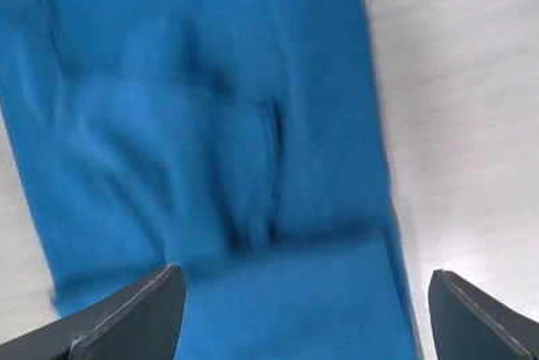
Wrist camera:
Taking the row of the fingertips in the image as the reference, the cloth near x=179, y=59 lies above it.
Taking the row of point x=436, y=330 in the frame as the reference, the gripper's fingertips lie above it.
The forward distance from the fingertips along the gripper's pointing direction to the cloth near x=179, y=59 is 6.3 inches.
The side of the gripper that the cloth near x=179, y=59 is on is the left.
